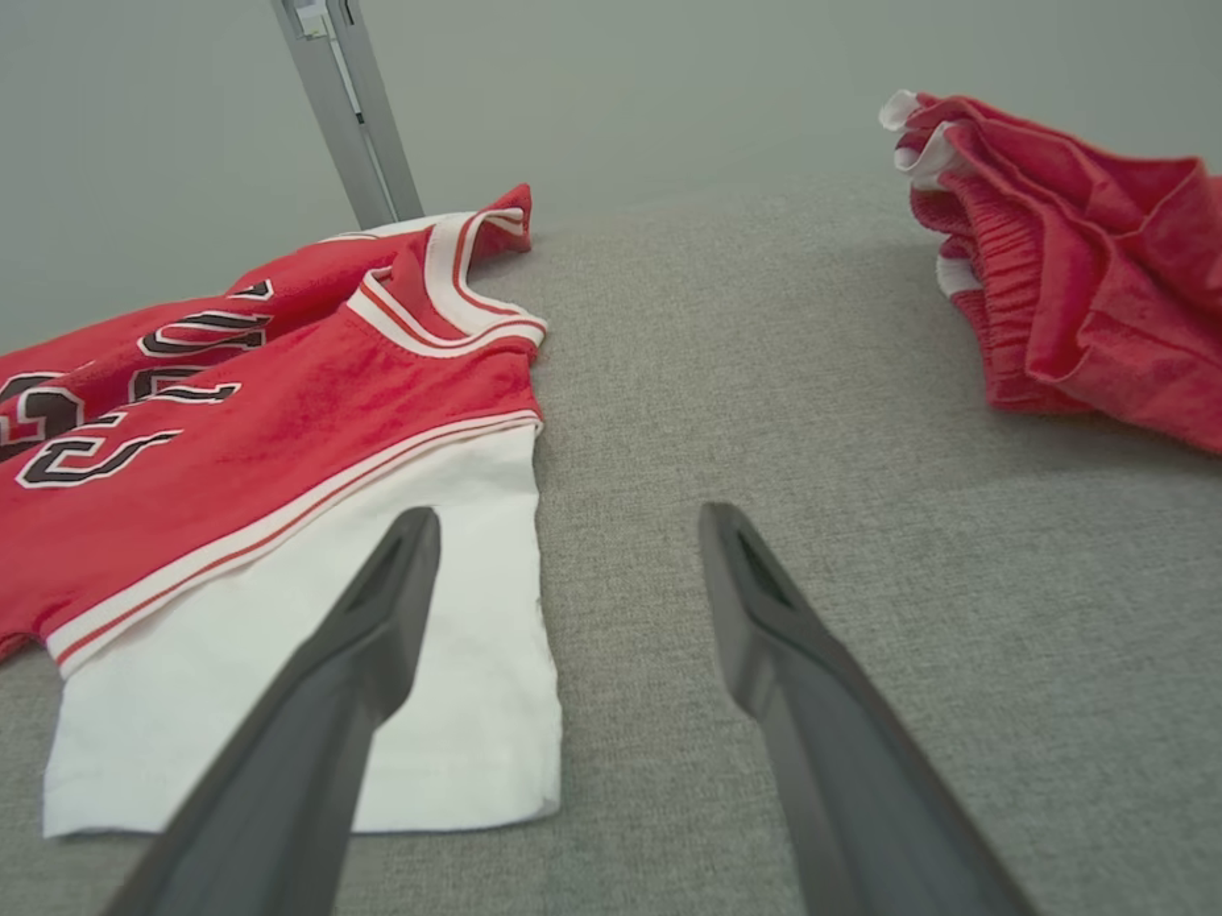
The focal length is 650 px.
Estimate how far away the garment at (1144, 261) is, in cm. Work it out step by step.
Actual span ≈ 6.2 cm
Endpoints: (1108, 414), (1168, 160)
Span in pixels = √((1168 − 1108)² + (414 − 160)²) = 261 px
Distance = focal length × actual span / span in pixels = 650 × 6.2 / 261 = 15.4 cm
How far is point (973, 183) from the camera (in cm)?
20.7
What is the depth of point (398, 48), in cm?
61.8
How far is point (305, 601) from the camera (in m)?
0.189
